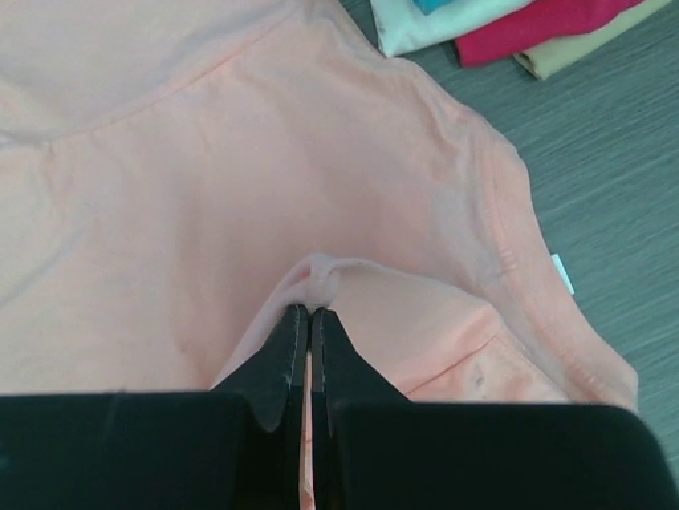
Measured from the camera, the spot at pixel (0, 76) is 0.317 m away.
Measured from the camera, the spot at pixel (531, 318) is 0.301 m away.
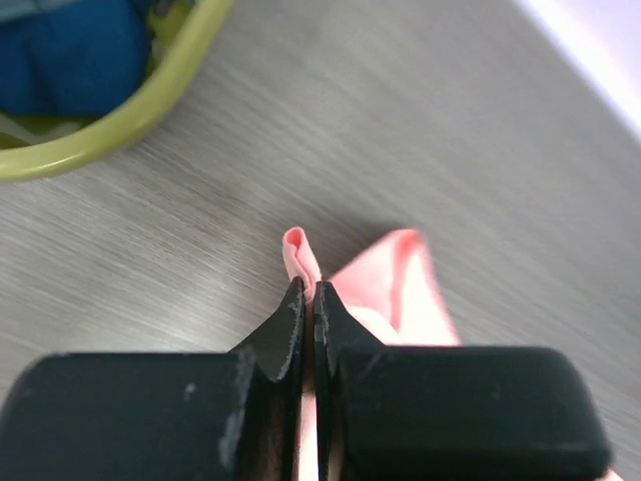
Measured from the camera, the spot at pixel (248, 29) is 0.296 m away.
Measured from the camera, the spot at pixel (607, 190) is 0.452 m away.
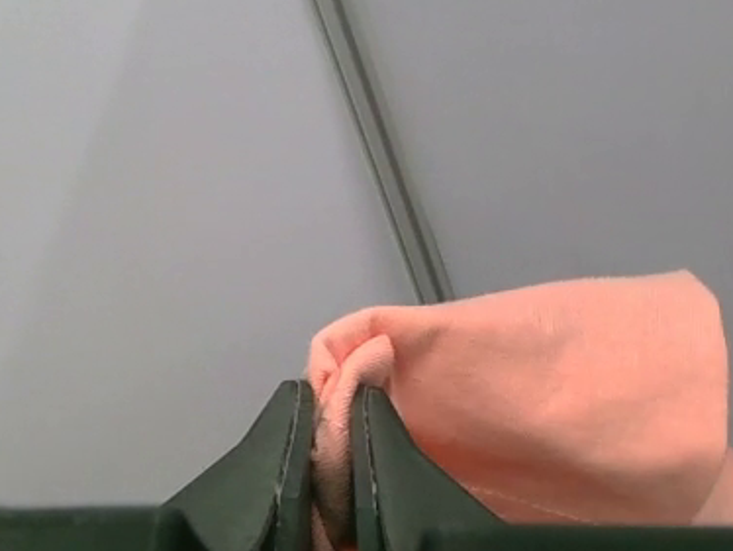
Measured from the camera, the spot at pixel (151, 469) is 0.765 m away.
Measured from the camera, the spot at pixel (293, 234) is 0.760 m away.
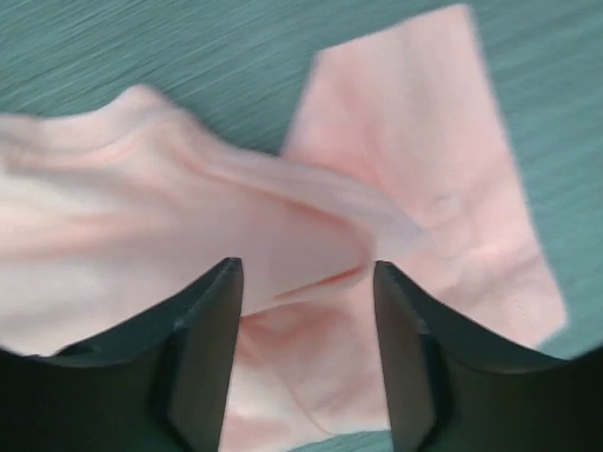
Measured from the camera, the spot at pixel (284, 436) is 0.190 m away.
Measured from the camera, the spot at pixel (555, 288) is 0.204 m away.
